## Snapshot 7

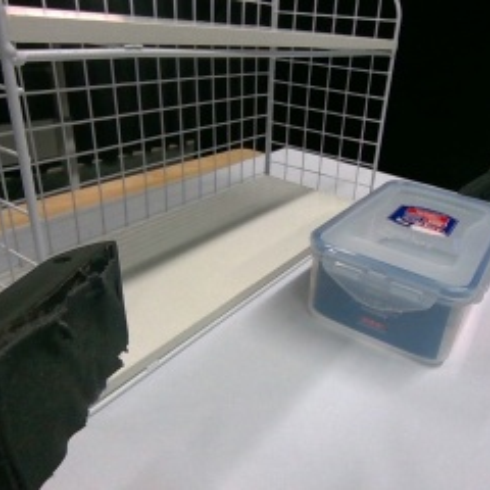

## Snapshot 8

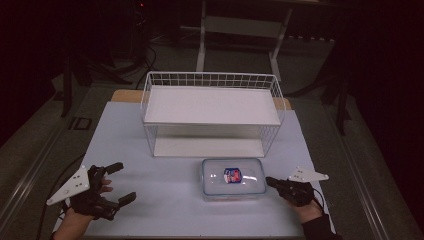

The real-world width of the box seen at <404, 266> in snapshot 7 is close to 4.9 inches.
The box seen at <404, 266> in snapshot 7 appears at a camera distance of 11.8 inches.
